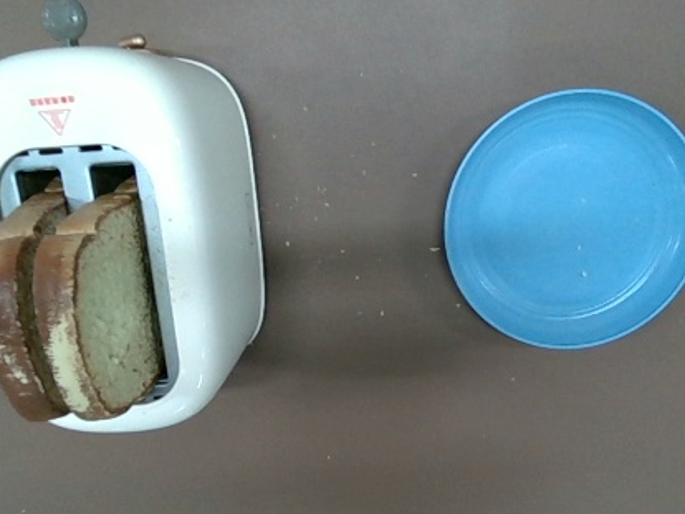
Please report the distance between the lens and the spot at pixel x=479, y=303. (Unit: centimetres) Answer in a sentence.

Along the camera's viewing axis, the spot at pixel x=479, y=303 is 49.8 cm out.

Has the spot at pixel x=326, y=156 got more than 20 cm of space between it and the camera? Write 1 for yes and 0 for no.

1

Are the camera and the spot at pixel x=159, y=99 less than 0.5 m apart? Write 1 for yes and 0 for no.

1

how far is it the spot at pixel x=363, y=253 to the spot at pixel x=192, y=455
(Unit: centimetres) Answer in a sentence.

Taking depth into account, the spot at pixel x=363, y=253 and the spot at pixel x=192, y=455 are 23.8 cm apart.

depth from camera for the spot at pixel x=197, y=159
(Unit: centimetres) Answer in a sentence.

The distance from the camera to the spot at pixel x=197, y=159 is 36.4 cm.

